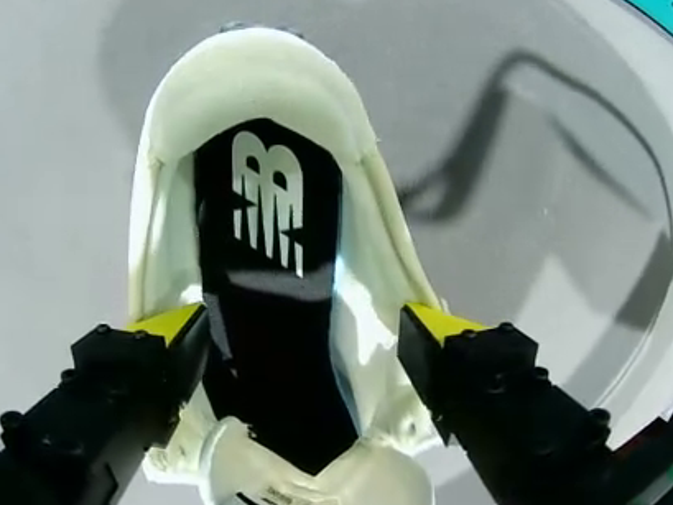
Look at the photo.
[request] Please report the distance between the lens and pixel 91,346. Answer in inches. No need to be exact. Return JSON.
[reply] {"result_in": 3}
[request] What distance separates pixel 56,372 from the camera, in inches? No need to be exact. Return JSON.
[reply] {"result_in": 8}
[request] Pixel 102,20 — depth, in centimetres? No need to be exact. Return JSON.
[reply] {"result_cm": 13}
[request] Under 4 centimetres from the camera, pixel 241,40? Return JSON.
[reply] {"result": false}
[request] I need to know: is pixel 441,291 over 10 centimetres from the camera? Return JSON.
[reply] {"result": true}
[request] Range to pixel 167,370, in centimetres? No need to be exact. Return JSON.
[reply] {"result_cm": 8}
